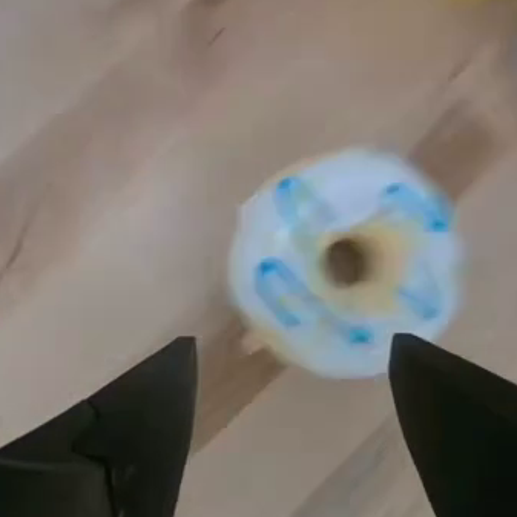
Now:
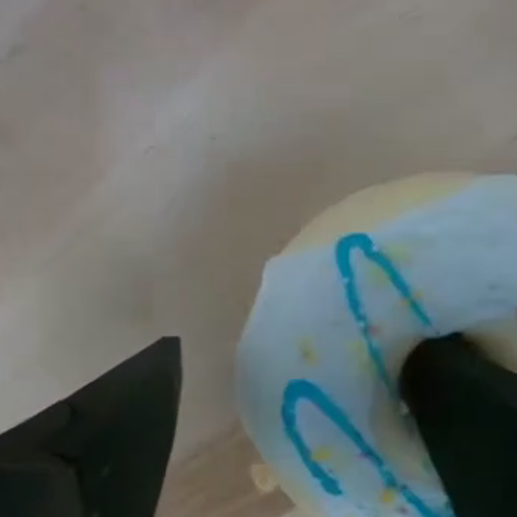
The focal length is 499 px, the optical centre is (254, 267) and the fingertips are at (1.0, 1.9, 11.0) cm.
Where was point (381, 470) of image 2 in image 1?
[321, 306]
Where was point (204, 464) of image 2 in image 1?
[213, 354]
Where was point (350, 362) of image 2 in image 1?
[294, 246]
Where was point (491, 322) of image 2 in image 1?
[366, 218]
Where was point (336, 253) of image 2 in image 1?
[279, 187]
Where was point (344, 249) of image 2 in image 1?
[283, 184]
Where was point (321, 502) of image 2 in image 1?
[287, 333]
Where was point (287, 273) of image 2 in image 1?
[254, 203]
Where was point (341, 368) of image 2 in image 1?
[289, 250]
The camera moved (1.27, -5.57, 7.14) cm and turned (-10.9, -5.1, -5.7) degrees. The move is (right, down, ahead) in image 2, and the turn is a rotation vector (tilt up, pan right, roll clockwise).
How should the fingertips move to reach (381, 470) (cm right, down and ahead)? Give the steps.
Same point in image 1: (321, 306)
Lens distortion: small
With the camera's turn undone = (321, 306) rotated by (10.9, 5.1, 5.7) degrees = (368, 220)
Shift in y = 220 - 470 = -250 px
Pixels from centre = 220 - 267 = -47 px
Depth = (focal length · move down - pixels from centre · move ahead) / shift = (499 · (-5.57) - (-47) · 7.14) / (-250) = (-2779.43 - (-335.58)) / (-250) = -2443.85 / (-250) = 9.8 cm
Right of the camera = (x - centre x) · depth / focal length = (381 - 254) · 9.8 / 499 = 2.5 cm
Down from the camera = (y - centre y) · depth / focal length = (470 - 267) · 9.8 / 499 = 4.0 cm
Offset = (right, down, depth) - fingertips = (2.5, 4.0, 9.8) - (1.0, 1.9, 11.0) = (1.5, 2.1, -1.2) cm
Between the fingers? maybe
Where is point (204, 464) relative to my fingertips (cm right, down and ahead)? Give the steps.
Same point in image 1: (213, 354)
Lens distortion: small
With the camera's turn undone = (213, 354) rotated by (10.9, 5.1, 5.7) degrees = (254, 256)
Shift in y = 256 - 464 = -208 px
Pixels from centre = 256 - 267 = -11 px
Depth = (focal length · move down - pixels from centre · move ahead) / shift = (499 · (-5.57) - (-11) · 7.14) / (-208) = (-2779.43 - (-78.54)) / (-208) = -2700.89 / (-208) = 13.0 cm
Right of the camera = (x - centre x) · depth / focal length = (204 - 254) · 13.0 / 499 = -1.3 cm
Down from the camera = (y - centre y) · depth / focal length = (464 - 267) · 13.0 / 499 = 5.1 cm
Offset = (right, down, depth) - fingertips = (-1.3, 5.1, 13.0) - (1.0, 1.9, 11.0) = (-2.3, 3.2, 2.0) cm
Between the fingers? no
